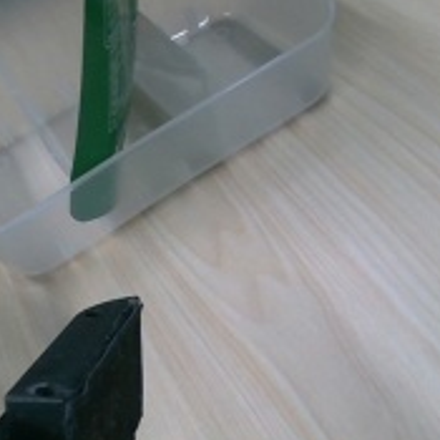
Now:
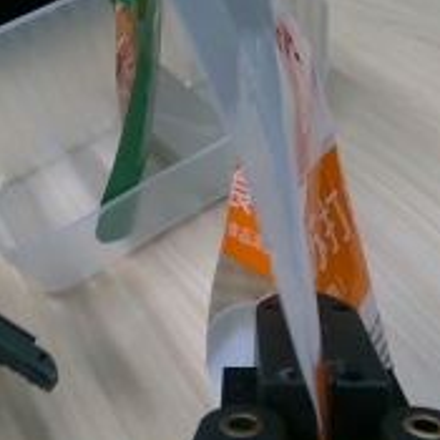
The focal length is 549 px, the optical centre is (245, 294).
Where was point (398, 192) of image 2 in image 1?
[417, 152]
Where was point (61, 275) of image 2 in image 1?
[38, 257]
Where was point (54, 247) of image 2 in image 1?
[24, 228]
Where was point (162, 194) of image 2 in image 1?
[144, 164]
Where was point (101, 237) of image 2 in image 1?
[76, 215]
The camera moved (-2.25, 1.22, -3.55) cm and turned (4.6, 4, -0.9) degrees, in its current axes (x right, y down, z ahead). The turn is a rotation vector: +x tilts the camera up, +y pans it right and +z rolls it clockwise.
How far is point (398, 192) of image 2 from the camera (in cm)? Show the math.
In image 1: (417, 152)
Lens distortion: small
Corrected for the turn = (417, 152) rotated by (-4.6, -4, 0.9) degrees = (375, 203)
Shift in x = 375 - 398 = -23 px
Pixels from centre = 375 - 245 = 130 px
Depth = (focal length * move right - pixels from centre * move ahead) / shift = (549 * (-2.25) - 130 * (-3.55)) / (-23) = (-1235.25 - (-461.5)) / (-23) = -773.75 / (-23) = 33.6 cm
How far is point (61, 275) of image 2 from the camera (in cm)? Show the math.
In image 1: (38, 257)
Lens distortion: small
Corrected for the turn = (38, 257) rotated by (-4.6, -4, 0.9) degrees = (-6, 297)
Shift in x = -6 - 61 = -67 px
Pixels from centre = -6 - 245 = -251 px
Depth = (focal length * move right - pixels from centre * move ahead) / shift = (549 * (-2.25) - (-251) * (-3.55)) / (-67) = (-1235.25 - 891.05) / (-67) = -2126.3 / (-67) = 31.7 cm
